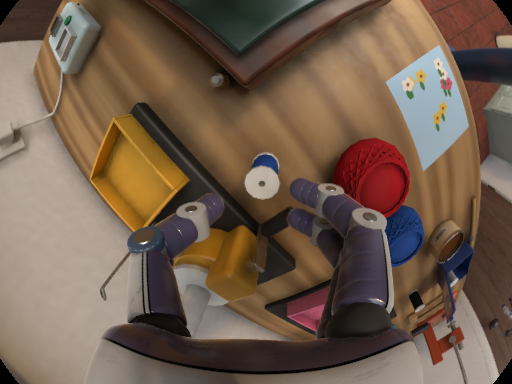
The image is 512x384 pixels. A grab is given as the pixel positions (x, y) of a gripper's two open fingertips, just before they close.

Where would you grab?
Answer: [[213, 97], [229, 65]]

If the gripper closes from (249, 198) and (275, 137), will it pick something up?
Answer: Yes

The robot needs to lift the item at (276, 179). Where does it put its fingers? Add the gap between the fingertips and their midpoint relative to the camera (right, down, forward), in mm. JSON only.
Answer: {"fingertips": [[239, 166], [289, 176]], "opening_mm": 52, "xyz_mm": [9, -20, 182]}

